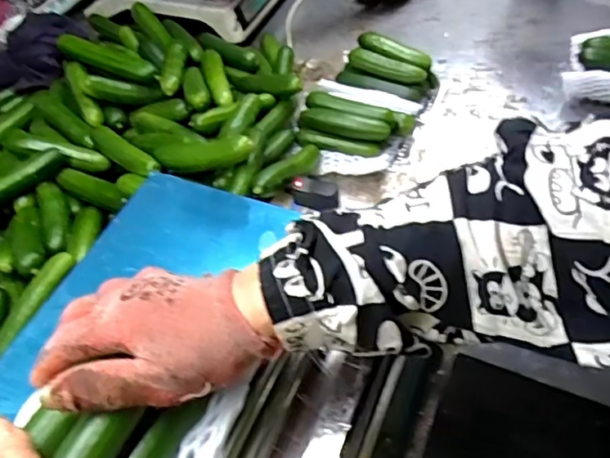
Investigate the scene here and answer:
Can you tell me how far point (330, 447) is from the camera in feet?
1.388

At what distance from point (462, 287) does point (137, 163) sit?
45.5 cm

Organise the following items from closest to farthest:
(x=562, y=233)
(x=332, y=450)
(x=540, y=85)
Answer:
(x=562, y=233) → (x=332, y=450) → (x=540, y=85)

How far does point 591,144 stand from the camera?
28.7 centimetres

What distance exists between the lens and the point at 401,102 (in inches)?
29.84

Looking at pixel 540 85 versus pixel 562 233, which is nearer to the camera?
pixel 562 233

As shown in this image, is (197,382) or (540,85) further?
(540,85)

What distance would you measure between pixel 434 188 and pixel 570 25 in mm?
791

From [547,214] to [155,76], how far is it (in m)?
0.623

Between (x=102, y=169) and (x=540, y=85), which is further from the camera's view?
(x=540, y=85)

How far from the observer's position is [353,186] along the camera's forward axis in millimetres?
719

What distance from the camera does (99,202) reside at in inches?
26.11

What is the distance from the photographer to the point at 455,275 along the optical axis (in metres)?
0.304

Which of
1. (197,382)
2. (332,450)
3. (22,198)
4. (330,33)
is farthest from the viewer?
(330,33)

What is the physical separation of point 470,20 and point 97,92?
0.606 meters

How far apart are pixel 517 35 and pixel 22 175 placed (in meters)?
0.764

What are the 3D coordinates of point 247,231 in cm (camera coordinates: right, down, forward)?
(-4.7, 0.2, 45.9)

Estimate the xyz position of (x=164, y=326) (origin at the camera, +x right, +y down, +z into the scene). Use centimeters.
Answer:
(-7.8, 5.4, 30.8)

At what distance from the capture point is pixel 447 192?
309 mm

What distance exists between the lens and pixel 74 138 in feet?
2.396

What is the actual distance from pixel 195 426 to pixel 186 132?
1.532 feet

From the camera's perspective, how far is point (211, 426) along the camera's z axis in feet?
1.087

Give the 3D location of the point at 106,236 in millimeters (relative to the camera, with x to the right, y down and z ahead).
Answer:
(-168, 7, 472)
